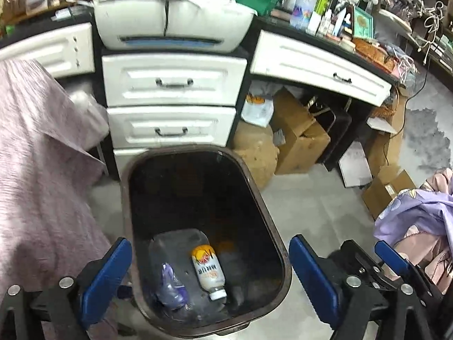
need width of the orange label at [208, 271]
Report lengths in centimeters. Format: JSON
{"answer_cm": 6.1}
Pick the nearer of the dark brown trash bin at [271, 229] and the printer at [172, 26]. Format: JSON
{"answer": "dark brown trash bin"}
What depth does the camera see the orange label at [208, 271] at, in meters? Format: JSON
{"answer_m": 0.481}
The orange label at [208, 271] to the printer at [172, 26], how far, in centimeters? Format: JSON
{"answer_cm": 60.5}
